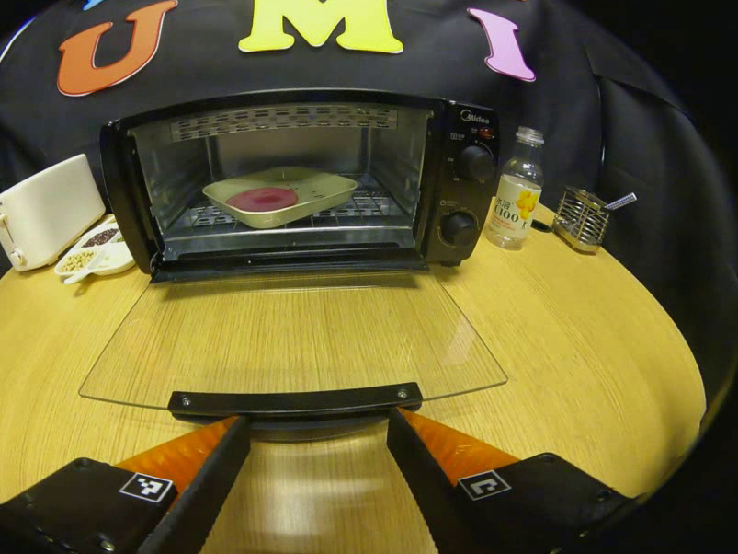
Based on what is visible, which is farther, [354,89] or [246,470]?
[354,89]

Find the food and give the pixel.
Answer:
(261,199)

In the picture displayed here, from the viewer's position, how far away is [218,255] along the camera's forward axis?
0.245 metres

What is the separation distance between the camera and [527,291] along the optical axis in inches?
11.81

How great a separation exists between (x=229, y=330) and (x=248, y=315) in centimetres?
2.5

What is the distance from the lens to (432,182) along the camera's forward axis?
0.762 feet

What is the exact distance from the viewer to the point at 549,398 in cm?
18.4

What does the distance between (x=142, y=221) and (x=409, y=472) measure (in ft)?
0.948

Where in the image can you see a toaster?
(43, 210)

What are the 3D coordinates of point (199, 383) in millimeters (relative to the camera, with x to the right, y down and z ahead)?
(-118, 86, 171)

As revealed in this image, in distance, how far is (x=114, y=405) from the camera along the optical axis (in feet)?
0.438

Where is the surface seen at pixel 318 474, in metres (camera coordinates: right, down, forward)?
(-0.023, 0.128, 0.131)

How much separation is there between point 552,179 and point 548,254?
0.450 m

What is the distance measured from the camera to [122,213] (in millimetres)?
184

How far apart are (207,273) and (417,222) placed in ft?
0.664

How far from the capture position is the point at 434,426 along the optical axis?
118mm

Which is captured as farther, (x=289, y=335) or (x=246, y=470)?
(x=289, y=335)

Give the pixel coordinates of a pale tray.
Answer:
[319,189]

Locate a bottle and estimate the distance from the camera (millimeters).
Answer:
(515,191), 315 millimeters

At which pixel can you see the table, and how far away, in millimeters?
(562, 343), 238 millimeters

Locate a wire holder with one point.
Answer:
[581,219]

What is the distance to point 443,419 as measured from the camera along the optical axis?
168mm
